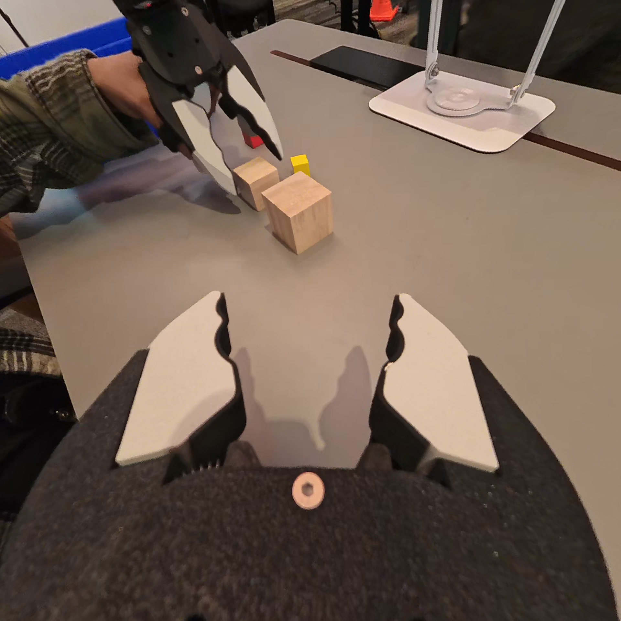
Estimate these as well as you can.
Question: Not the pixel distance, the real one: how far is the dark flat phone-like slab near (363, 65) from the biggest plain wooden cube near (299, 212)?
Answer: 47.7 cm

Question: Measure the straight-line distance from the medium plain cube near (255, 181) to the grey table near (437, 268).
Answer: 21.6 cm

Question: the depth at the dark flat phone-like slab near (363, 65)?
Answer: 50.3 cm

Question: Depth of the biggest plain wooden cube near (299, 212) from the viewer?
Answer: 23.9 cm

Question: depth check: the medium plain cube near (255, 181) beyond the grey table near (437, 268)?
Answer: yes

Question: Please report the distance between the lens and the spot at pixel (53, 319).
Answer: 27.0 cm

